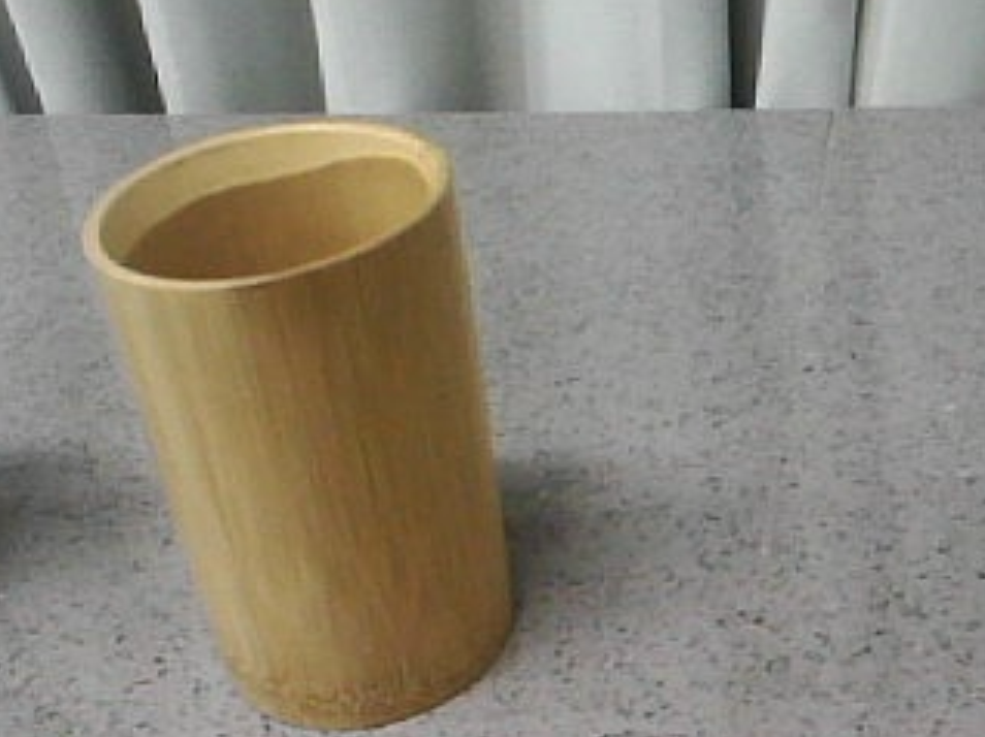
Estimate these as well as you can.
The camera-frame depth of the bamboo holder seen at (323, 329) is 315 millimeters.
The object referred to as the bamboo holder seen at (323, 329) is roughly 147 millimeters long.
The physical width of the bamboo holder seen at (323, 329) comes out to 76 millimeters.
